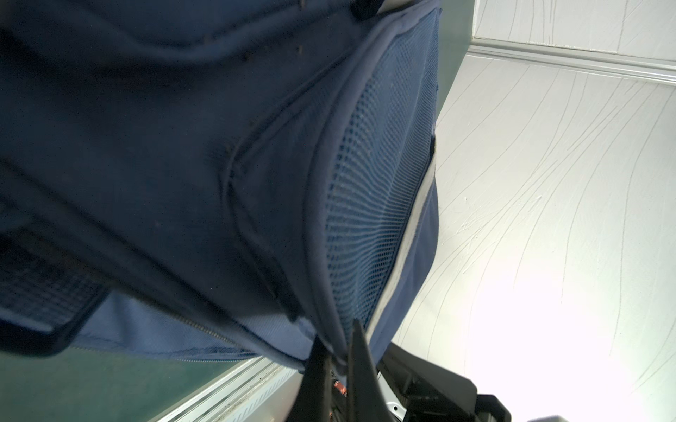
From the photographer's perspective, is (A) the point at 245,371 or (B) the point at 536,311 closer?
(A) the point at 245,371

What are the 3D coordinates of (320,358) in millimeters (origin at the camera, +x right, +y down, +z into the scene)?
(-4, 45, 75)

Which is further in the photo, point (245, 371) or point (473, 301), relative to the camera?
point (473, 301)

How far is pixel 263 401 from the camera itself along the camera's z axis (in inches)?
16.26

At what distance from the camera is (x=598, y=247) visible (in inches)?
21.67

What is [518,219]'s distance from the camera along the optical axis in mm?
624

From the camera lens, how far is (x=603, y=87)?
0.56 m

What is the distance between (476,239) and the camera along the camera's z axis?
26.25 inches

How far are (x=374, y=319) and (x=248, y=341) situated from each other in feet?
0.20

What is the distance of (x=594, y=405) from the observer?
0.54m

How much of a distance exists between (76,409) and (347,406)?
20.1 centimetres

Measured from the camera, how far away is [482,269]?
656 millimetres

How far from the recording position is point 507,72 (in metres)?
0.65

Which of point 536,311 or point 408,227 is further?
point 536,311

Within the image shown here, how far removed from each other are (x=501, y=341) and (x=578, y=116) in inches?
22.41

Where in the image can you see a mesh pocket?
(373,204)

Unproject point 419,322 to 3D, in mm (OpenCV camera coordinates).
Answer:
(259, 333, 727)

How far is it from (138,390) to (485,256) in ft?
2.42
